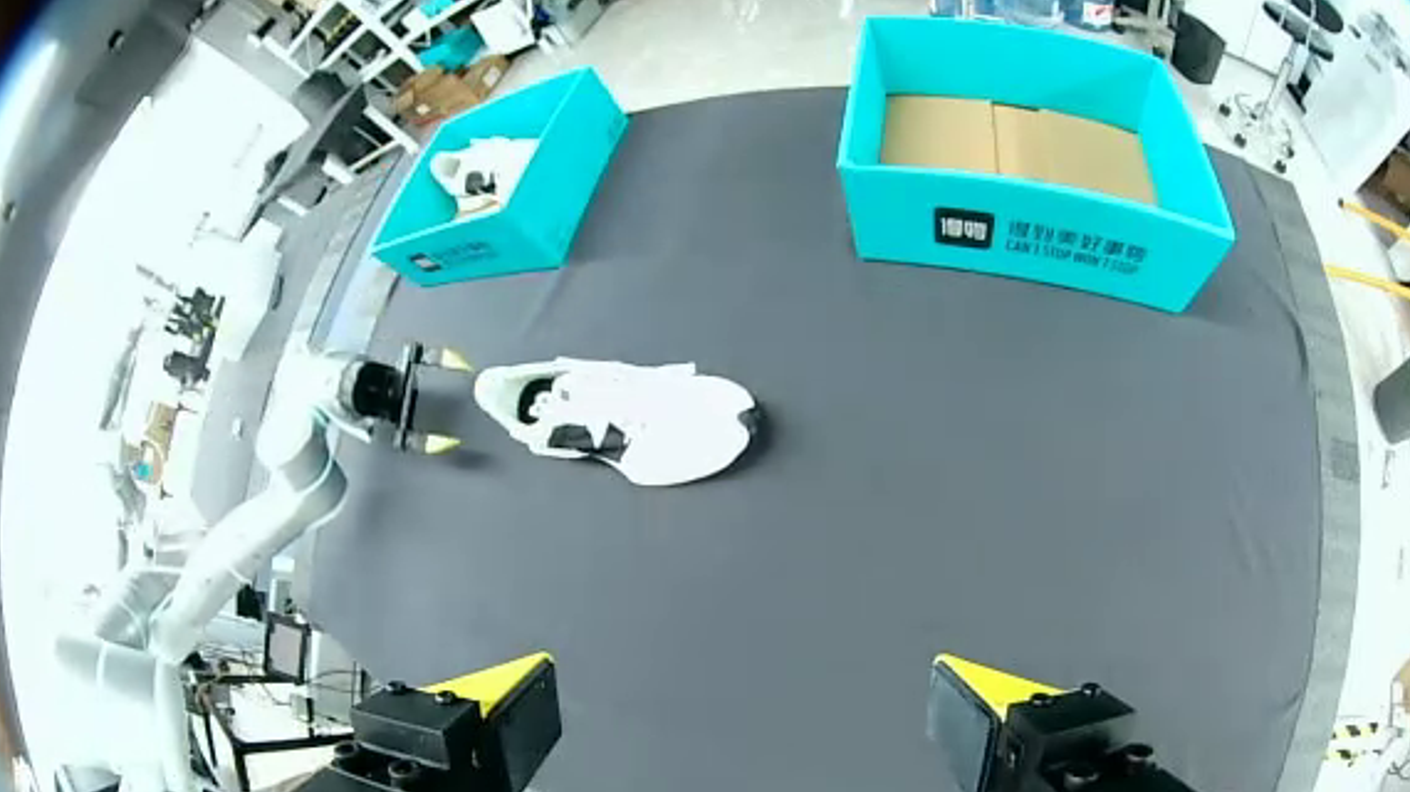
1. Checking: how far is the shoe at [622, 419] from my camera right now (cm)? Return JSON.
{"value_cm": 47.5}
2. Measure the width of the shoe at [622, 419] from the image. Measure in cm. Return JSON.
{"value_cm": 10.1}
